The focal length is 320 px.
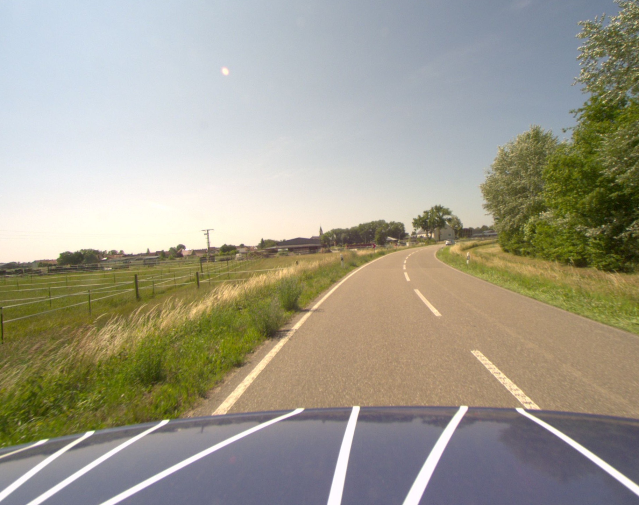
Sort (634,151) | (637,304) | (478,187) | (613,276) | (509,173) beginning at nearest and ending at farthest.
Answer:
(637,304), (634,151), (613,276), (509,173), (478,187)

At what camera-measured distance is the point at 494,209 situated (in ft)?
115

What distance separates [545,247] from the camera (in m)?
23.3

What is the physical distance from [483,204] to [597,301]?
39748 mm

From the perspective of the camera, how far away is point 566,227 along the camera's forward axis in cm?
1953

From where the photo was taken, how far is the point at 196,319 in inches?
288

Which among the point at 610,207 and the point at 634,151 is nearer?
the point at 634,151

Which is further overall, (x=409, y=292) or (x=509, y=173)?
(x=509, y=173)

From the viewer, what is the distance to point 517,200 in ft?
99.4

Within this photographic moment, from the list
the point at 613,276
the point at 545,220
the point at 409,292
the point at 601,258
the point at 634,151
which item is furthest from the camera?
the point at 545,220

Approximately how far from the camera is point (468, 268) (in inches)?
632

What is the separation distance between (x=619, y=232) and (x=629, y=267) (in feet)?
6.47

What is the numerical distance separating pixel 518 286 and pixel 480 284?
170 cm

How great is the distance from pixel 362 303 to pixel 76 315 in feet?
60.4

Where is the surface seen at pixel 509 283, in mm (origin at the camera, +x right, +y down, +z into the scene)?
(6851, 1099, 10584)

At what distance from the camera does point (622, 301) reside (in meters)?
7.03

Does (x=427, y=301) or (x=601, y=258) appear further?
(x=601, y=258)

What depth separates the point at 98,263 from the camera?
3444 inches

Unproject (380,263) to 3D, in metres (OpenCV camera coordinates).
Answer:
(5.12, 0.86, 25.09)

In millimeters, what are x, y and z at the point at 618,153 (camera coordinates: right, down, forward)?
(13843, -4542, 12993)

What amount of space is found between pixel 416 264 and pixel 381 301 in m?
14.9

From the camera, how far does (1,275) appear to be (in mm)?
80309

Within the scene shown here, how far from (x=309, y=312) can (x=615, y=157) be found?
16358mm
